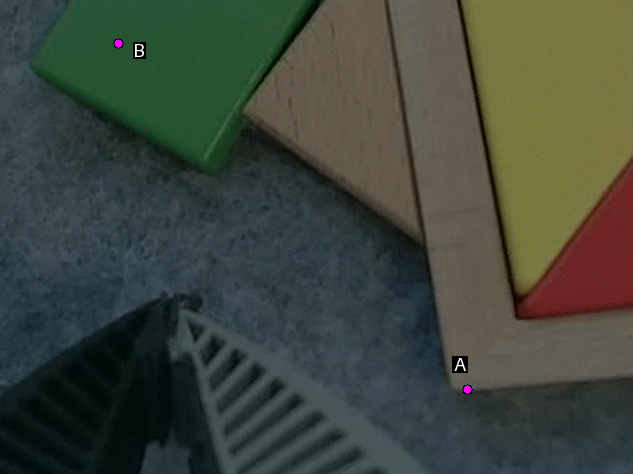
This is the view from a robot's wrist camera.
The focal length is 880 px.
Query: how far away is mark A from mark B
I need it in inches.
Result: 3.0 in.
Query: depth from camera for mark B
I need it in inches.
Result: 5.6 in.
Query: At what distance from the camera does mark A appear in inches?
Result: 5.1 in.
